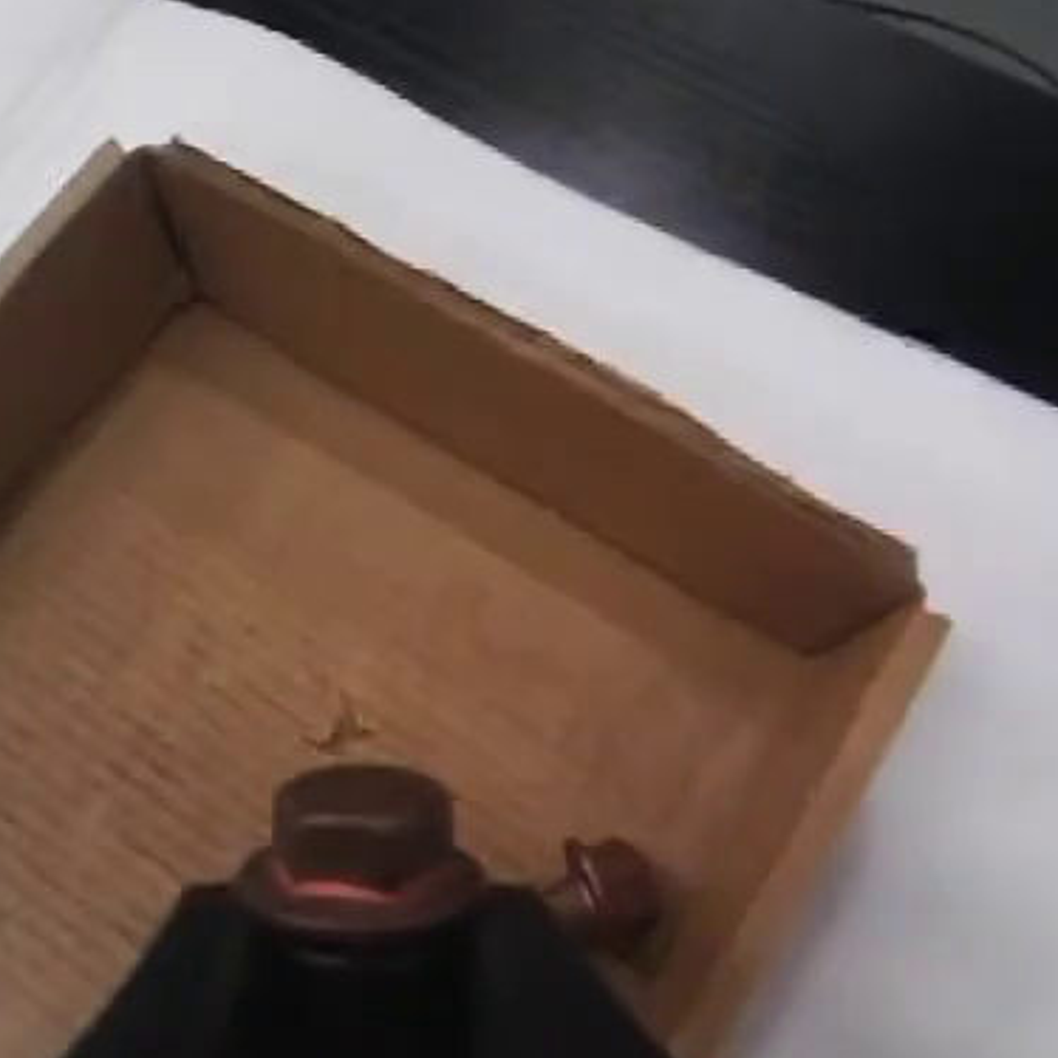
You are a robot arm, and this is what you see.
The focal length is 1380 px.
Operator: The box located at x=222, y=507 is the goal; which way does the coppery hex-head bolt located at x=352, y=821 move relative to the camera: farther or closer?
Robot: Farther.
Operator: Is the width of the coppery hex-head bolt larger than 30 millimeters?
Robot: No.
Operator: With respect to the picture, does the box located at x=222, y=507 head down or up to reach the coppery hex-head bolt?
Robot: Down.
